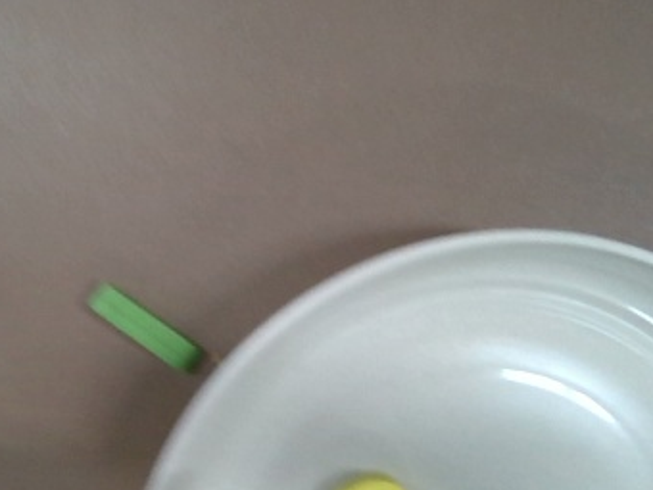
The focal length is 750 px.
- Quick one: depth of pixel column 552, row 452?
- About 216 millimeters.
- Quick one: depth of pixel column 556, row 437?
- About 216 millimeters.
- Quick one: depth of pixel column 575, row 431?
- About 216 millimeters.
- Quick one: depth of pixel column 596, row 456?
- About 217 millimeters.
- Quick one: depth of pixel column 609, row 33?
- About 225 millimeters.
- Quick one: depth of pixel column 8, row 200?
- About 198 millimeters.
